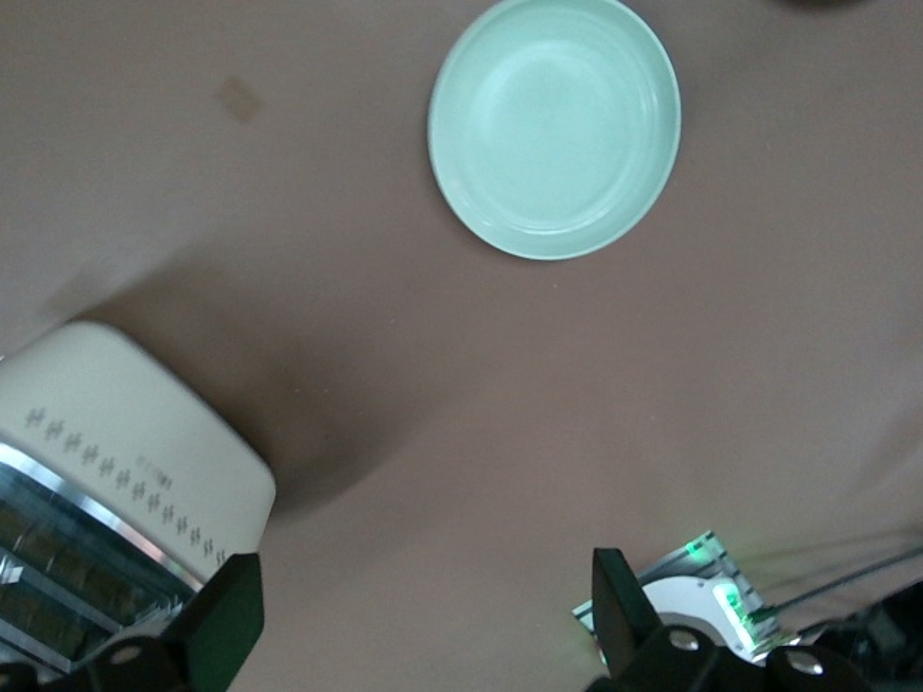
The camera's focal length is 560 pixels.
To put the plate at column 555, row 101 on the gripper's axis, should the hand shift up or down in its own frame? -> up
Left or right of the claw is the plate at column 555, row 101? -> right
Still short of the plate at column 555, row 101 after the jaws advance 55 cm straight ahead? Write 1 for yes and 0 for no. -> 0
